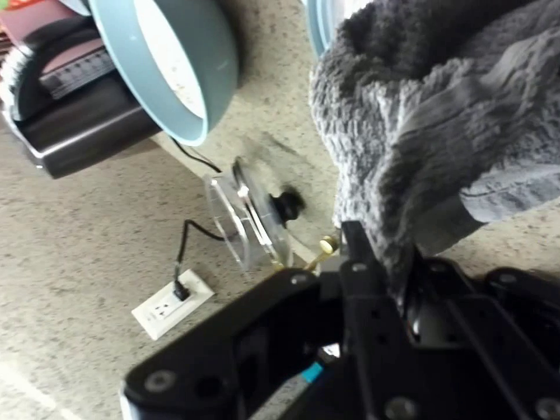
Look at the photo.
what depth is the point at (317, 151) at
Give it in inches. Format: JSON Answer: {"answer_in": 20.1}
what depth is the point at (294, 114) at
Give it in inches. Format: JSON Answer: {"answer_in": 19.8}
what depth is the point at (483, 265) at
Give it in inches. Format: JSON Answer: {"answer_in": 16.0}
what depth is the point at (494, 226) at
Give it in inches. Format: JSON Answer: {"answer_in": 14.4}
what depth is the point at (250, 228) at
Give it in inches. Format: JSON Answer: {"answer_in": 21.6}
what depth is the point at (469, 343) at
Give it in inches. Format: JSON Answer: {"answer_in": 3.5}
